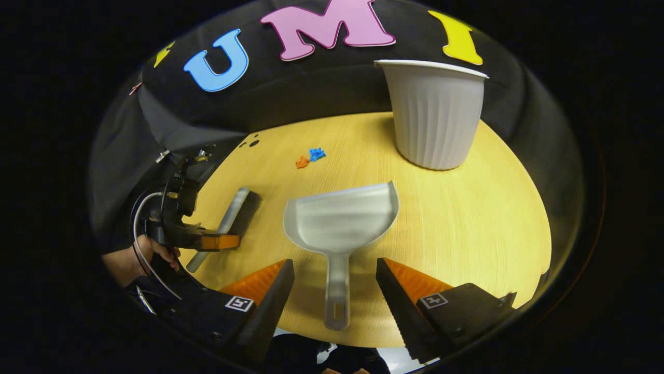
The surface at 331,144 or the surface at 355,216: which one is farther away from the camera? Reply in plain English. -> Seen from the camera, of the surface at 331,144 and the surface at 355,216 the further one is the surface at 331,144.
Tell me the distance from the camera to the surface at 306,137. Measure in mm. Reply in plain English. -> The surface at 306,137 is at a depth of 504 millimetres.
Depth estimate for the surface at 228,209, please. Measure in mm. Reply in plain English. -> From the viewpoint of this photo, the surface at 228,209 is 280 millimetres away.
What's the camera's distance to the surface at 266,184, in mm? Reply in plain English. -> The photo places the surface at 266,184 at a depth of 389 millimetres.
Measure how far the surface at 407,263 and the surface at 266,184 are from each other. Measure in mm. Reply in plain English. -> The real-world distance between the surface at 407,263 and the surface at 266,184 is approximately 358 millimetres.
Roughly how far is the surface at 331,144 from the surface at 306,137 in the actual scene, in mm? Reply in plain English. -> In the real scene, the surface at 331,144 and the surface at 306,137 are separated by 115 millimetres, point to point.
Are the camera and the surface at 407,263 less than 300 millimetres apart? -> Yes.
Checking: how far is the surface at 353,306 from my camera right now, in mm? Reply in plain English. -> In this image, the depth of the surface at 353,306 is roughly 170 millimetres.
